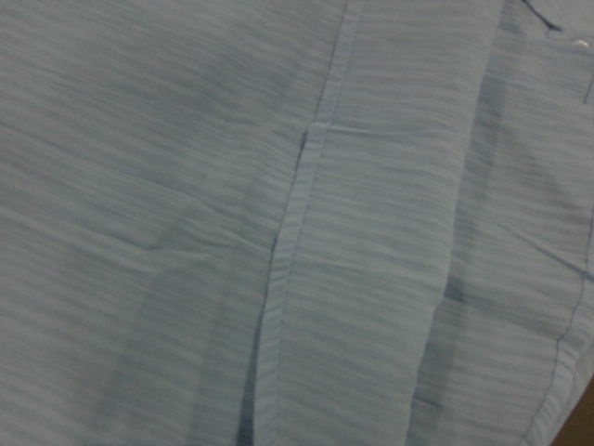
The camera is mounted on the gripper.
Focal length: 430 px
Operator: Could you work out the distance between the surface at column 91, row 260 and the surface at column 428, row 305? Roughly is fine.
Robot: 13 cm
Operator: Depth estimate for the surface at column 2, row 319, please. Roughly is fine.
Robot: 15 cm
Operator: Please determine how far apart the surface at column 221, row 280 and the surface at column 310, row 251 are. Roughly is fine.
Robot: 4 cm
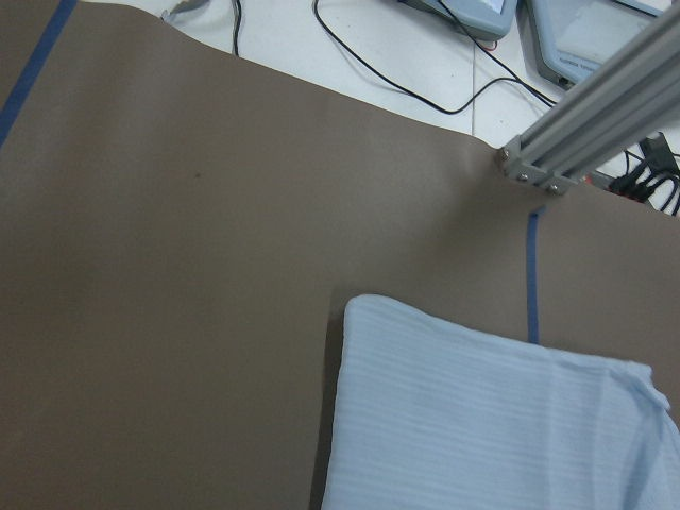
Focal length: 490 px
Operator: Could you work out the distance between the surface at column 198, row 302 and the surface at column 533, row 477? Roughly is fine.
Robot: 26 cm
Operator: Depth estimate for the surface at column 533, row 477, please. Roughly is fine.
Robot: 34 cm
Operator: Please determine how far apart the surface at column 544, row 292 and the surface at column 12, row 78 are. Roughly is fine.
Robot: 42 cm
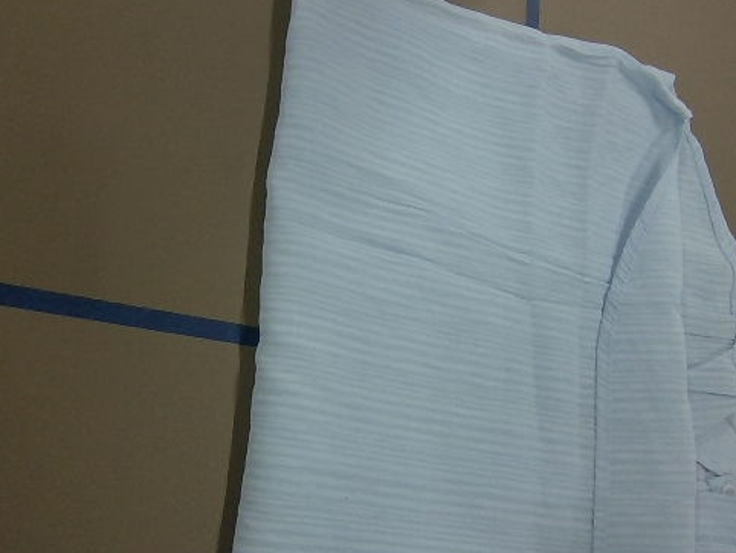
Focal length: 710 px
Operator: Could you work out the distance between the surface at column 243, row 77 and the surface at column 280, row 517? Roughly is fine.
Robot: 23 cm
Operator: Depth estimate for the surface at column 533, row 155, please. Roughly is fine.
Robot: 44 cm
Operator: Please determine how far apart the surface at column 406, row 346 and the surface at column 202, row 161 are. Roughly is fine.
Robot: 14 cm
